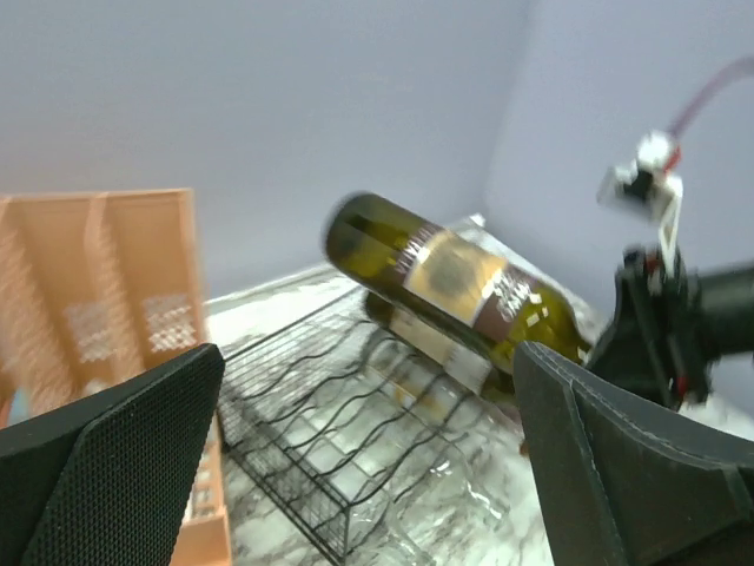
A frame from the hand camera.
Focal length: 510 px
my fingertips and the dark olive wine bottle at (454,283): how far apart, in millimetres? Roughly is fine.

approx. 247 mm

